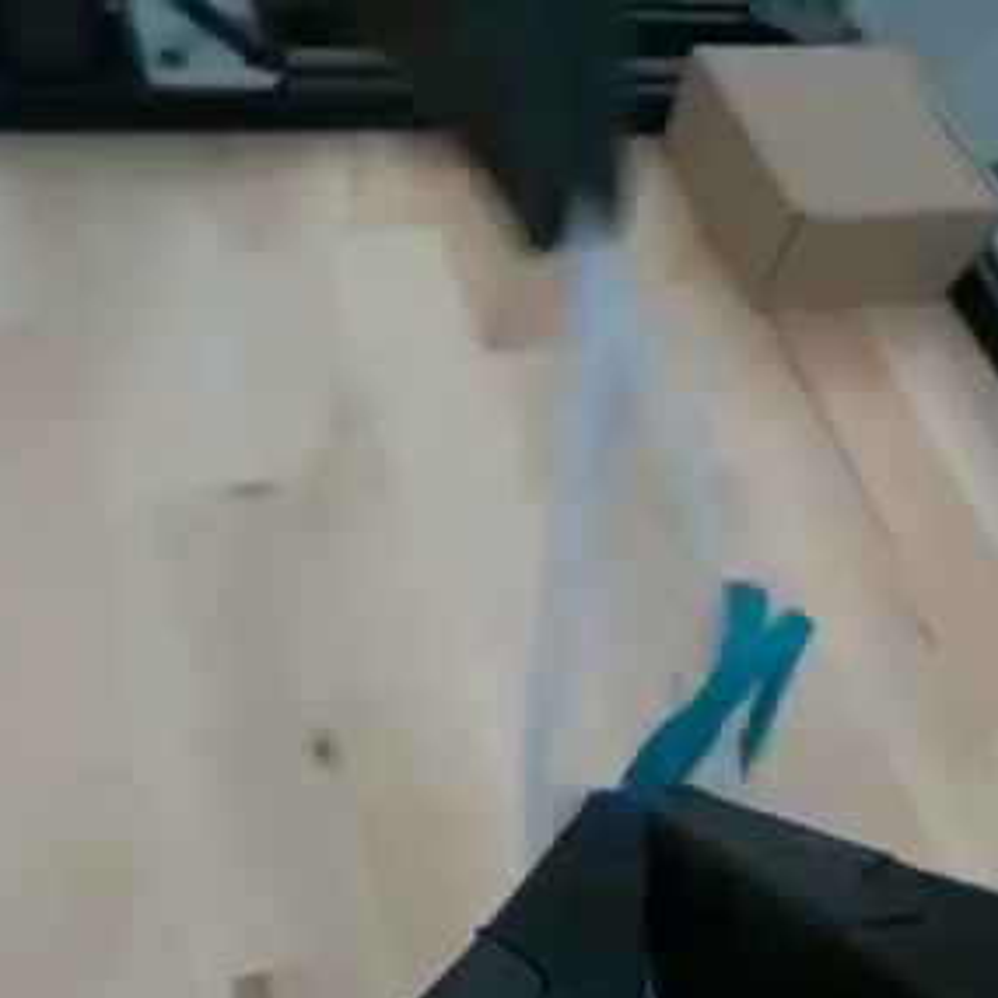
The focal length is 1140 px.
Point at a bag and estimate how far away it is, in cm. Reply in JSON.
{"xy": [597, 527], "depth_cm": 39.6}
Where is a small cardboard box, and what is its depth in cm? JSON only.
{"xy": [828, 176], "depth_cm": 45.1}
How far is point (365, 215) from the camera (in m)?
0.447
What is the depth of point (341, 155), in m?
0.462
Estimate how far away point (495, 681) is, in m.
0.355
